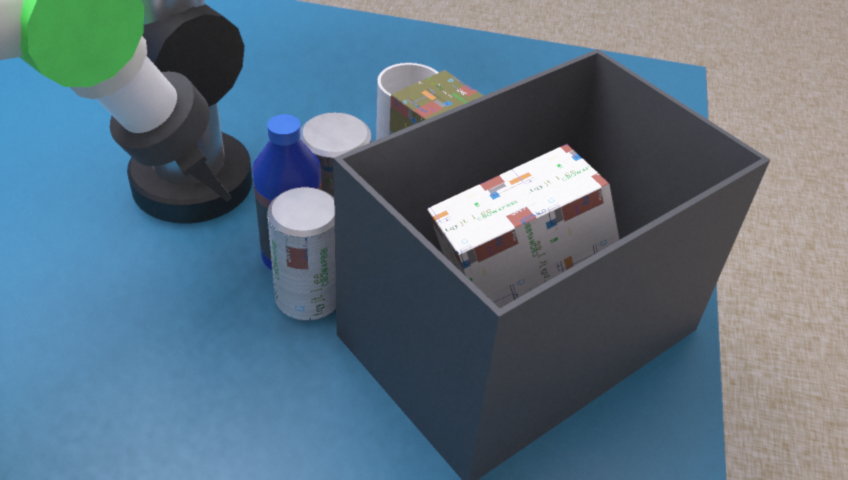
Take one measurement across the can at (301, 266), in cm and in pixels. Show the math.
True span ≈ 13.0 cm
Edge pixels: (300, 188), (303, 319)
Apparent span = √((303 − 300)² + (319 − 188)²) = 131 px
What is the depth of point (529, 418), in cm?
72.0
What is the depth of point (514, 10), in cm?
278.8
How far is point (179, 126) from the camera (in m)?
0.717
